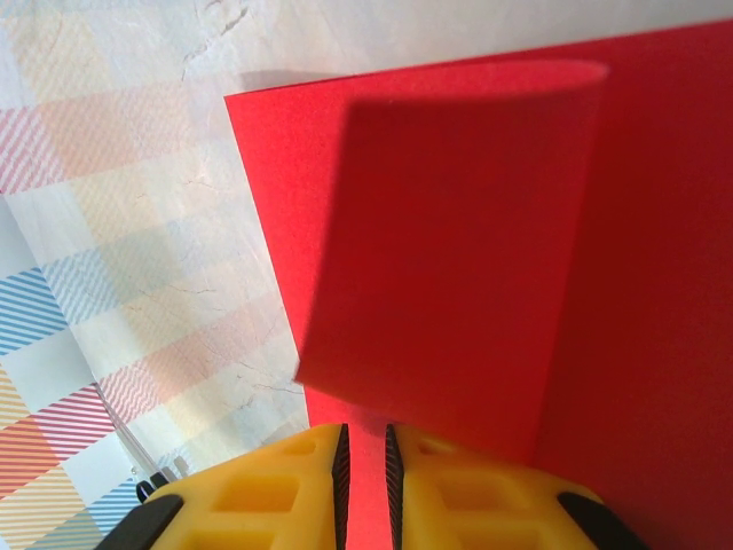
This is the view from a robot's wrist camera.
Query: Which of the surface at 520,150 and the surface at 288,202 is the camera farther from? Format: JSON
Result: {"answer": "surface at 288,202"}
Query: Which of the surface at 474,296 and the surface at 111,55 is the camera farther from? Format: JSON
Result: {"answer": "surface at 111,55"}
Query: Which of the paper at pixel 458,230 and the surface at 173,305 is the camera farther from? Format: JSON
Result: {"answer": "surface at 173,305"}
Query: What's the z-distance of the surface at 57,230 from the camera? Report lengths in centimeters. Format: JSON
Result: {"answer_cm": 30.3}
